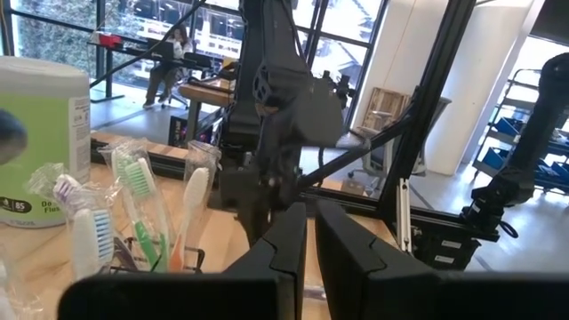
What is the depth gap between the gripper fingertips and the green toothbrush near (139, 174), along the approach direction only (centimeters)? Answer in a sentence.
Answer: The green toothbrush near (139, 174) lies ahead of the gripper tips, along the gripper axis, by 10.6 cm.
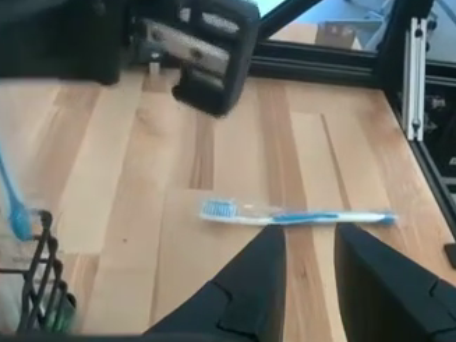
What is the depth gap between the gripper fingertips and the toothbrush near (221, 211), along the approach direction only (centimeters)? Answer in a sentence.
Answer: The toothbrush near (221, 211) lies ahead of the gripper tips, along the gripper axis, by 27.1 cm.
